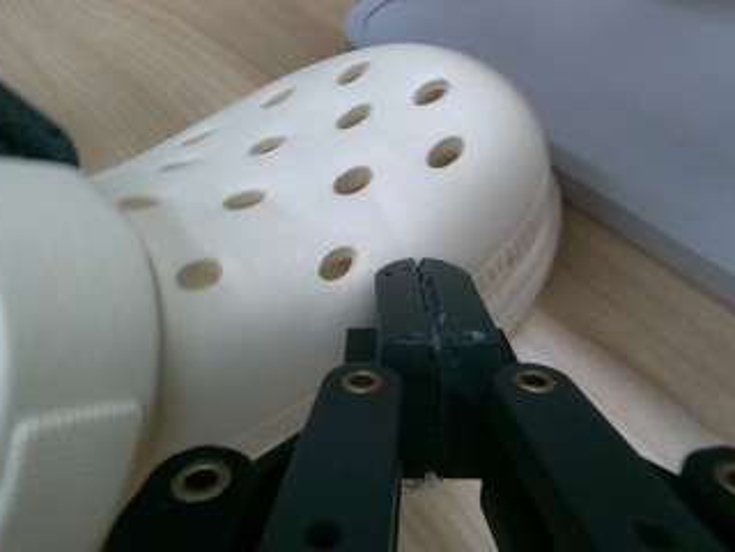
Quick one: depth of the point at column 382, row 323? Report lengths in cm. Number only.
8.2
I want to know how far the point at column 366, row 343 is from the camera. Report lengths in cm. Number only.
8.9
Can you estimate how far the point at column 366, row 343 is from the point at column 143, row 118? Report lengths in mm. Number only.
201
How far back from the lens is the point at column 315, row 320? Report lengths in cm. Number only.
9.5
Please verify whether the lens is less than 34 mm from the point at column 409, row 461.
nope
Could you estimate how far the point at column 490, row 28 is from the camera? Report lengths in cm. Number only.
21.2
